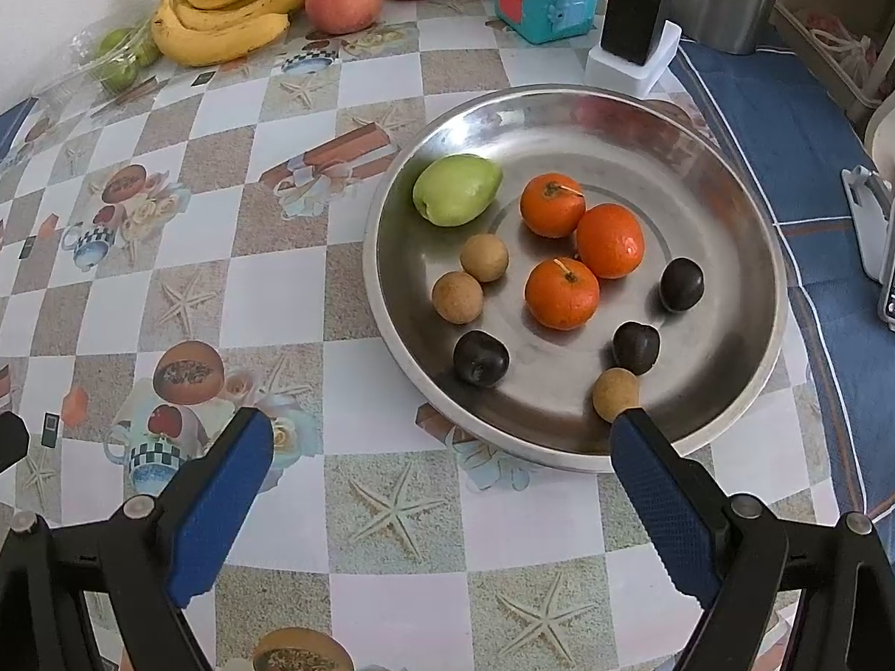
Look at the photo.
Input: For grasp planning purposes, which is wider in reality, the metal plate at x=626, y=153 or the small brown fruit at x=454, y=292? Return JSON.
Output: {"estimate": "metal plate"}
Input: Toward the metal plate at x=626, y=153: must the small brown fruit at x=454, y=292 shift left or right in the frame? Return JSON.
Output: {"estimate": "right"}
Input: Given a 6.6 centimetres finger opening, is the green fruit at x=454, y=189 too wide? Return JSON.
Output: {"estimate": false}
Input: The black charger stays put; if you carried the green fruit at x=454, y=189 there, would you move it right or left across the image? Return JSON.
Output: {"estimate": "right"}
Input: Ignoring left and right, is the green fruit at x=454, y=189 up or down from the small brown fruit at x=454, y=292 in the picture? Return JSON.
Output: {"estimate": "up"}
